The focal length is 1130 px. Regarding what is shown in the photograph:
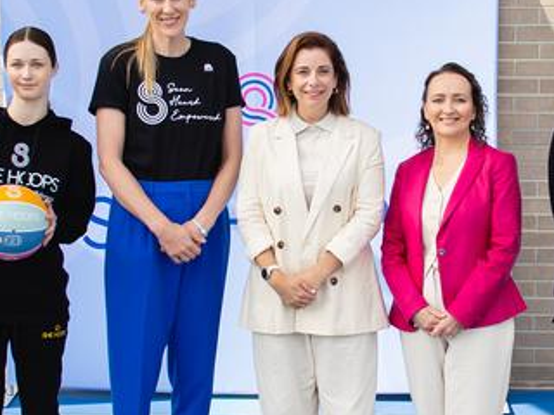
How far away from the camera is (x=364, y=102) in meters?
5.63

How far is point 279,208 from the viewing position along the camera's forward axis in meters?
3.54

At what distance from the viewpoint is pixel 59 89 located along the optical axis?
5.68 meters

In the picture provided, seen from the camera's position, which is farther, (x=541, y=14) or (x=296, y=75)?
(x=541, y=14)

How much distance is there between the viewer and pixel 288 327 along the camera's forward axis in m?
3.53

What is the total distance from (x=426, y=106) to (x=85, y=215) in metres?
1.14

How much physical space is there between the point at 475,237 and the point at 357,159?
0.45m

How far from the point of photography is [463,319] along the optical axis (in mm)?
3320

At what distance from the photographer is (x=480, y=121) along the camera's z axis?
3.57m

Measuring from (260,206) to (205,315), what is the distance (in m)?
0.42

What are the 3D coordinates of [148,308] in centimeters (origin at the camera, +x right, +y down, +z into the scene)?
(-41, 33, 366)

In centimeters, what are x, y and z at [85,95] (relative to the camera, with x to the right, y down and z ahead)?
(-95, -56, 569)

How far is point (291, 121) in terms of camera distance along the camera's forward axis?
359 centimetres

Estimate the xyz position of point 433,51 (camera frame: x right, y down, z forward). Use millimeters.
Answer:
(774, -774, 5564)

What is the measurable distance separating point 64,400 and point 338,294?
2.75 m

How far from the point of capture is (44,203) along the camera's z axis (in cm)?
346

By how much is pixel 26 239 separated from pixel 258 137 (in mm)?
795

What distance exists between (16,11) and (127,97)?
7.17 ft

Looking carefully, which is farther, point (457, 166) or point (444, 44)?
point (444, 44)

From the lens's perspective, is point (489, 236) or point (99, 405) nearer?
point (489, 236)

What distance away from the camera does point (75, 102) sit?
18.7ft
